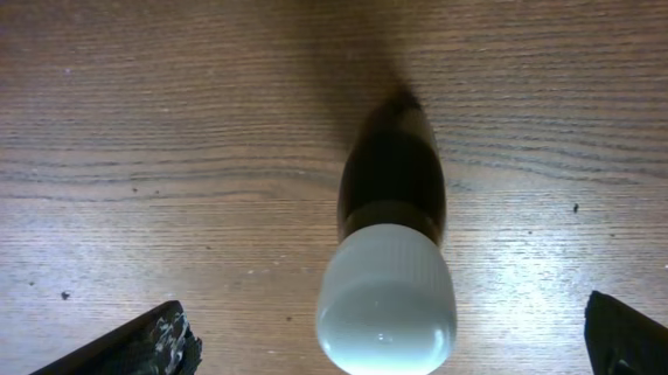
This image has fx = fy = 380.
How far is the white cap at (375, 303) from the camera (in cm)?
7.8
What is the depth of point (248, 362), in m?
0.24
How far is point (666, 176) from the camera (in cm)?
17.1
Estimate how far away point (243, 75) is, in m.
0.17
